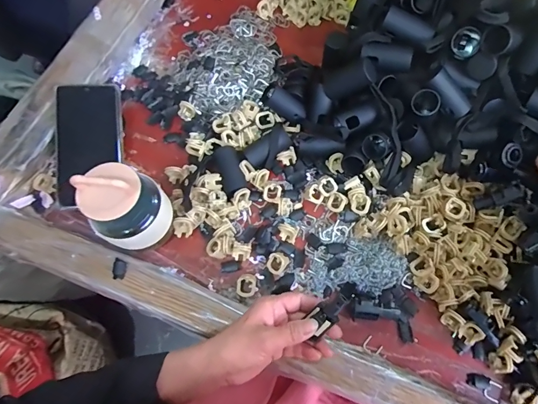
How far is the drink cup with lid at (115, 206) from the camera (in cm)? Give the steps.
Edges: (76, 206), (172, 206)
True size parallel to the image plane ~ 10.3 cm
Size in the image = 172 - 76 = 96 px
Focal length ~ 360 px
Depth = focal length * true size / size in the image = 360 * 10.3 / 96 = 38.6 cm
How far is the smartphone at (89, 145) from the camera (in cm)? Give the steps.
Edges: (73, 85), (73, 205)
True size parallel to the image plane ~ 15.9 cm
Size in the image = 205 - 85 = 120 px
Depth = focal length * true size / size in the image = 360 * 15.9 / 120 = 47.7 cm
